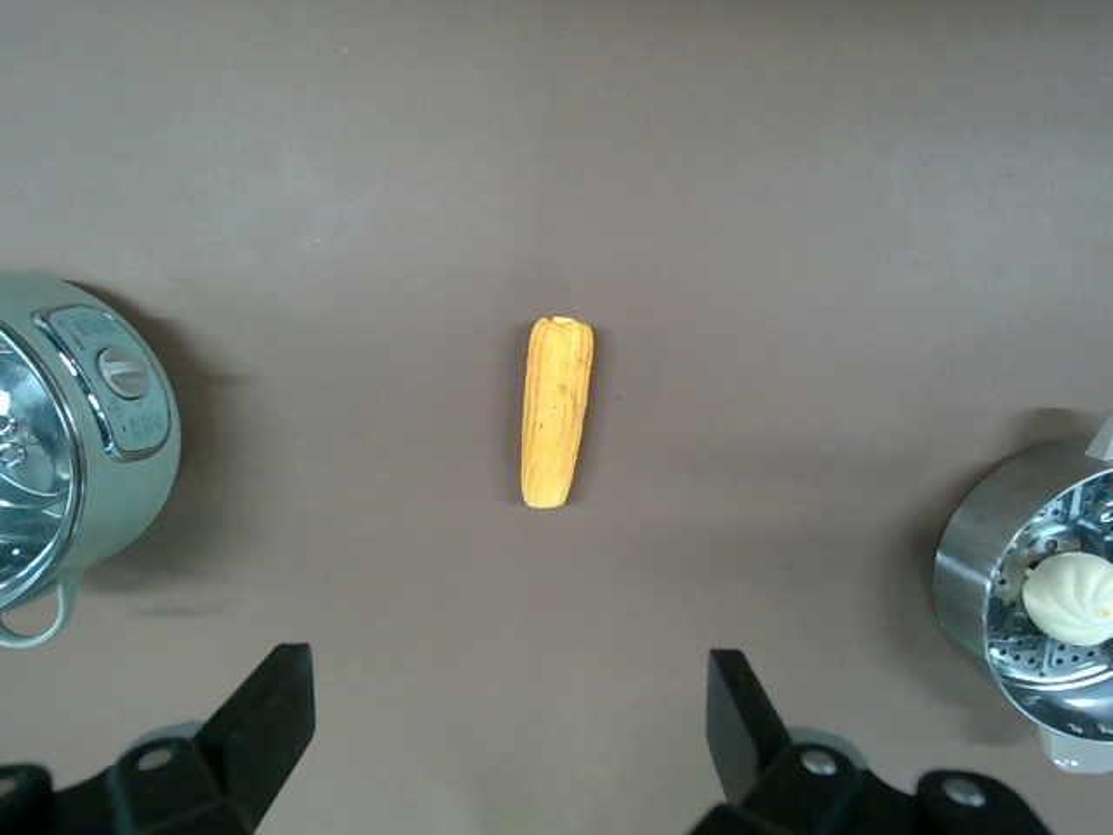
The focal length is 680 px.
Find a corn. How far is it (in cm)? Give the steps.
Position in the image: (557, 413)
Edge pixels: (543, 509), (565, 317)
Apparent size = √((565 − 543)² + (509 − 317)²) = 193 px
Physical size ≈ 15.7 cm
Depth = focal length × physical size ÷ apparent size = 680 × 15.7 ÷ 193 = 55.3 cm
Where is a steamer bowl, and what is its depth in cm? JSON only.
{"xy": [979, 548], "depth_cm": 52.7}
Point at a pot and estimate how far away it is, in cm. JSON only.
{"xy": [70, 460], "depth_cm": 45.3}
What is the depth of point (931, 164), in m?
0.532
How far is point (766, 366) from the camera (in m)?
0.563
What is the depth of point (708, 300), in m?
0.553
